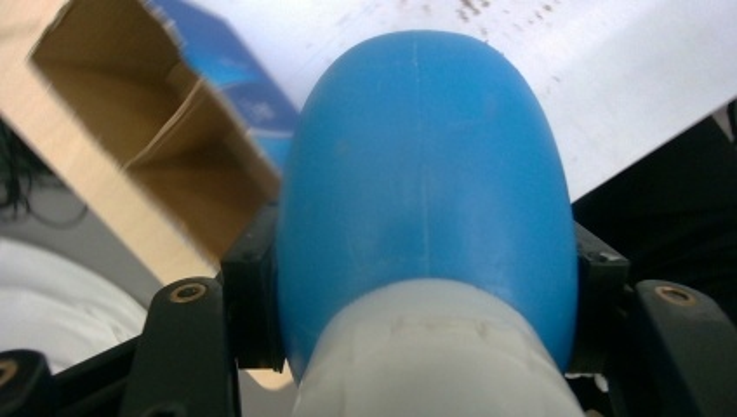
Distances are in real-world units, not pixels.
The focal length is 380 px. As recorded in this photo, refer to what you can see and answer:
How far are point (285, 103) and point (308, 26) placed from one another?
3.29 inches

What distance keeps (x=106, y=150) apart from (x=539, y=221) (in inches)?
12.36

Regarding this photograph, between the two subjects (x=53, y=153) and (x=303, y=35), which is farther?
(x=53, y=153)

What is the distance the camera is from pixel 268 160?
0.274 metres

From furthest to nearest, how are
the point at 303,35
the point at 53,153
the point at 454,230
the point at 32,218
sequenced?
the point at 32,218
the point at 53,153
the point at 303,35
the point at 454,230

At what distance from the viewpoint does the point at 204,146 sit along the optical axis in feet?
1.279

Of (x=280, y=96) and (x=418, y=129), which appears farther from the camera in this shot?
(x=280, y=96)

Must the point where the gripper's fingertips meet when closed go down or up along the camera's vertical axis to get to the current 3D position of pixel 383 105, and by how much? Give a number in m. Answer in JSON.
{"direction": "up", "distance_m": 0.028}

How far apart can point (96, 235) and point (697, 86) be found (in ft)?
5.093

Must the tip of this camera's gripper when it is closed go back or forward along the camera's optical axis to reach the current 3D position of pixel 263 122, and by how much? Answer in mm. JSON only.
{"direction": "forward", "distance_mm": 189}

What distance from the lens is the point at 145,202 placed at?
48.8cm

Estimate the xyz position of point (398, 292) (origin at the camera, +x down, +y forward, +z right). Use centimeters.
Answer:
(1.4, 6.2, 0.5)

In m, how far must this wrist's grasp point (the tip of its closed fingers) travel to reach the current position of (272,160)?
0.185

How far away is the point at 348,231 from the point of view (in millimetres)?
70

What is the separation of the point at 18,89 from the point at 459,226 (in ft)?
2.031

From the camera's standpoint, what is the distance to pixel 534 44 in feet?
1.240

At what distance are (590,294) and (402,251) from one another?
43mm

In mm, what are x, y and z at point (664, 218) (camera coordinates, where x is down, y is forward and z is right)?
(12, 504, 399)

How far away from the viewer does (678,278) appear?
0.483m

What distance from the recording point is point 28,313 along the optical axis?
1256 millimetres

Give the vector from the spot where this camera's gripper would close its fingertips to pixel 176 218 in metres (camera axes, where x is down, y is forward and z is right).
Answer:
(0.000, 0.183, -0.161)

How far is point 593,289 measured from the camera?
0.077 metres

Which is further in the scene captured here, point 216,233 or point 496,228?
point 216,233

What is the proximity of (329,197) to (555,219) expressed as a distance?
4.4cm

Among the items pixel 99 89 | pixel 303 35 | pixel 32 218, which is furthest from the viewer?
pixel 32 218

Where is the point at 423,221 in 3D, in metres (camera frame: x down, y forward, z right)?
(0.002, 0.067, 0.010)

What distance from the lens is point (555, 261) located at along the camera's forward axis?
0.237ft
